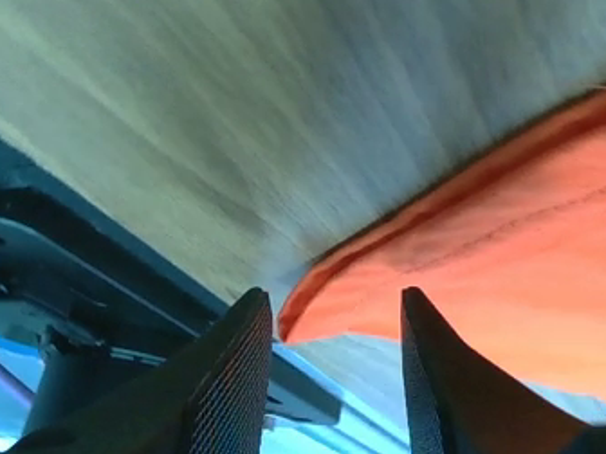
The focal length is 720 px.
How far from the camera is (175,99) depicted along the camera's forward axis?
11.9cm

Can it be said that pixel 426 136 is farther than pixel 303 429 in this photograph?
No

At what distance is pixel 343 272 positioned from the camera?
0.160 m

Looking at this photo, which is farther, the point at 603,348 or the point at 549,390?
the point at 549,390

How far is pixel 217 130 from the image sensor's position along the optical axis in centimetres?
12.5

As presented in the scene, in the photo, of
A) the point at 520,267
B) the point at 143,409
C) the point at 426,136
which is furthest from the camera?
the point at 520,267

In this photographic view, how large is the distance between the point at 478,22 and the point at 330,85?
0.087 feet

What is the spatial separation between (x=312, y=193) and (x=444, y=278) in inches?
1.49

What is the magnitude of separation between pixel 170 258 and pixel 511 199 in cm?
10.1

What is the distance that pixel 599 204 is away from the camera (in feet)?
0.374

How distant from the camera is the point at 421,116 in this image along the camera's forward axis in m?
0.108

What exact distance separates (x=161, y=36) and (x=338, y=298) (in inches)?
3.38

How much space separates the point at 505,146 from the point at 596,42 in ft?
0.087

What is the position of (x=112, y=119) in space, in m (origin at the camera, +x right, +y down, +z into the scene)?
(-0.034, -0.019, 0.129)

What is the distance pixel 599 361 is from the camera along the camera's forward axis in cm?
19.1

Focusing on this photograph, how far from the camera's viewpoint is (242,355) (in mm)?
113

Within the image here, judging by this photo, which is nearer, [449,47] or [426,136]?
[449,47]

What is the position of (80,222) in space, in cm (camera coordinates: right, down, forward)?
(-5.6, -0.1, 18.6)

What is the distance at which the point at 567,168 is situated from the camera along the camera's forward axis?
104 mm

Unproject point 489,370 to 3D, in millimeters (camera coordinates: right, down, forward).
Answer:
(26, 20, 97)

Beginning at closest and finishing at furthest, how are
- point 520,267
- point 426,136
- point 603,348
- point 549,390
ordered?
point 426,136 → point 520,267 → point 603,348 → point 549,390

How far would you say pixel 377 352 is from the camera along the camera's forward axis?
233mm

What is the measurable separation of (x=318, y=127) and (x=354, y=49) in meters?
0.022
